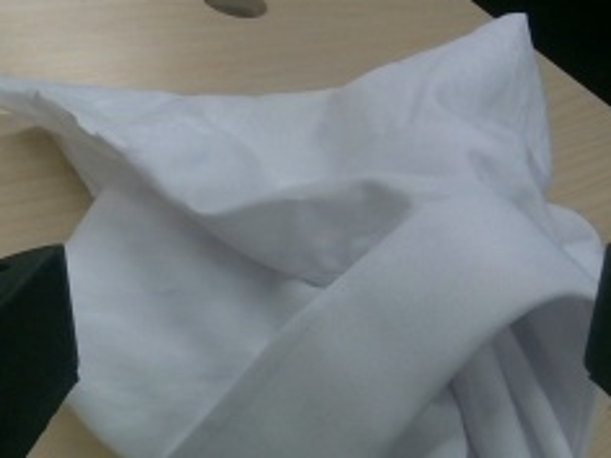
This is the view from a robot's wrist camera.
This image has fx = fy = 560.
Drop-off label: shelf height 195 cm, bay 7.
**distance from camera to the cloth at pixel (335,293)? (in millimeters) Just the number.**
135

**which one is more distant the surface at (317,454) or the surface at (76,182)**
surface at (76,182)

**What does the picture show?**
A crumpled white cloth lies on a light wood-grain surface, with dark gripper fingers at the left and right edges.

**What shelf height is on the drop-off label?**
The shelf height on the label is 195 cm.

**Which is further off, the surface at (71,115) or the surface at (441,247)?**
surface at (71,115)

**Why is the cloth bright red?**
The cloth isn't red; it is white.

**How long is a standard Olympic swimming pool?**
A standard Olympic swimming pool is 50 metres long.

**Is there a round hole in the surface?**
Yes, near the top.

